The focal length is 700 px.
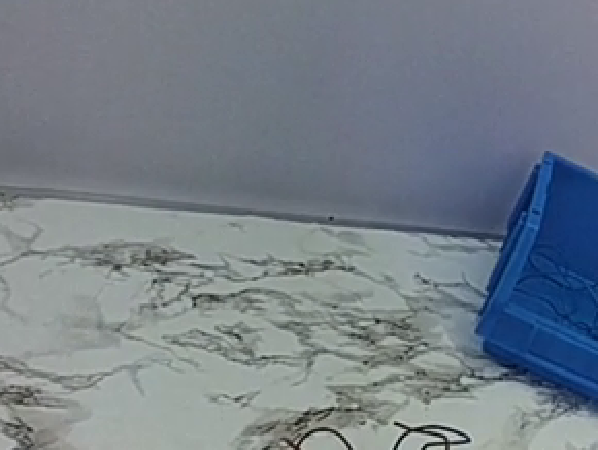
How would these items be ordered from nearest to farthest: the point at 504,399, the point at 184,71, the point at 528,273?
the point at 504,399 < the point at 184,71 < the point at 528,273

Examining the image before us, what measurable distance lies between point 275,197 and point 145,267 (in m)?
0.176

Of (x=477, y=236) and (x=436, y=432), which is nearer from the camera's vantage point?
(x=436, y=432)

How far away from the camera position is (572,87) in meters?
0.678

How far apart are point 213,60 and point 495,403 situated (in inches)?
13.82

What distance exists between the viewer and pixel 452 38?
0.608m

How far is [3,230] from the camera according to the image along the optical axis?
499 mm

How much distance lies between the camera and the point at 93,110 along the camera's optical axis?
55.4cm

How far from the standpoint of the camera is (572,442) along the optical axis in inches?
18.88

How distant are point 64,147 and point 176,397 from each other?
0.254m

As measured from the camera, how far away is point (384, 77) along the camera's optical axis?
2.011ft

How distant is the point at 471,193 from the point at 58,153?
0.418m

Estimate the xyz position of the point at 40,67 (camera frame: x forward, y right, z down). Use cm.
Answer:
(51.9, -20.7, -12.2)

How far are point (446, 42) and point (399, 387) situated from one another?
1.031 feet

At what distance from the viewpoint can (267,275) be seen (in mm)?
556

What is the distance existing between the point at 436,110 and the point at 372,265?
16.4cm

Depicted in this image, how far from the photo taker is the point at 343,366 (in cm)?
48.9

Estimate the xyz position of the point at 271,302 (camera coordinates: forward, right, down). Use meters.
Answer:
(0.526, -0.021, 0.058)

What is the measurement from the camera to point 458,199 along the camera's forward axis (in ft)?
2.375

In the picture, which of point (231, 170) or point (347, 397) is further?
point (231, 170)

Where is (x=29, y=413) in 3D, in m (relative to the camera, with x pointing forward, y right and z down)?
(0.373, -0.157, 0.105)

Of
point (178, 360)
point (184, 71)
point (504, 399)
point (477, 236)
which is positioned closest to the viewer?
point (178, 360)

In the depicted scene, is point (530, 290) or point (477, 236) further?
point (477, 236)
